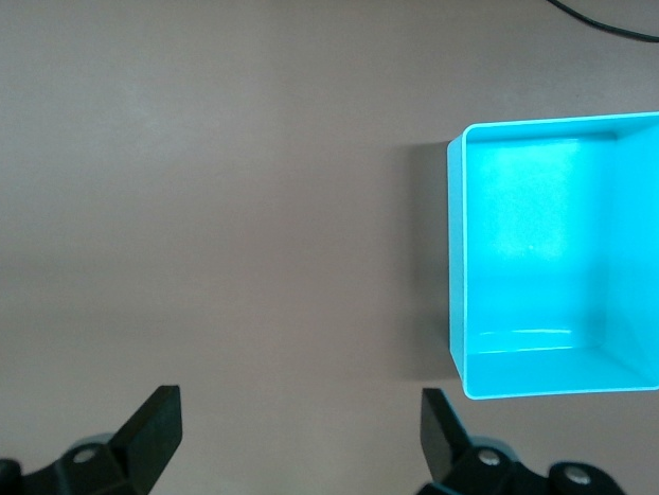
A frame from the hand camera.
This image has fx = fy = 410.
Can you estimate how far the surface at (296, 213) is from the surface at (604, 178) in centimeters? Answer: Estimated: 39 centimeters.
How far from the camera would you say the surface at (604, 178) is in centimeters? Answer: The camera is 51 centimeters from the surface at (604, 178).
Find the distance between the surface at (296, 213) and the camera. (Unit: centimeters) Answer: Close to 52 centimeters.
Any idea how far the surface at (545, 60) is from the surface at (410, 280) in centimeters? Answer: Roughly 31 centimeters.
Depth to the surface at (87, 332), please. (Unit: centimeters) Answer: 56 centimeters or so.
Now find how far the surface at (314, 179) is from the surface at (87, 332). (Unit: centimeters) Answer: About 38 centimeters.
